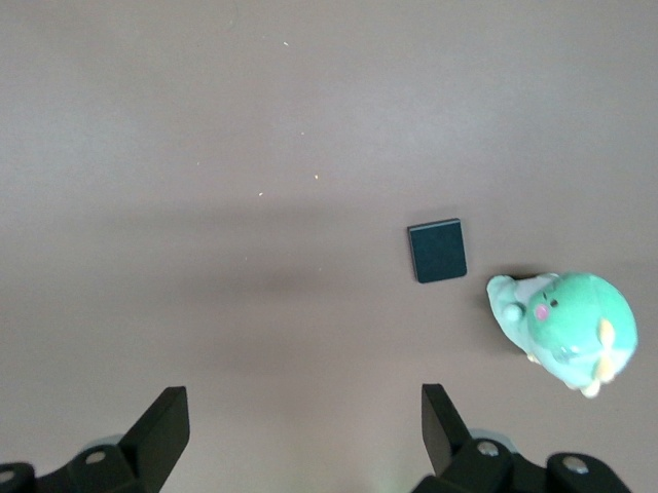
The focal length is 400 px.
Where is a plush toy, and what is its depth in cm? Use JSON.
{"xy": [572, 323], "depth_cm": 40.7}
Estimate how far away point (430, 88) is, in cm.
52.2
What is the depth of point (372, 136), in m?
0.540
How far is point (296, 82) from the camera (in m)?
0.531
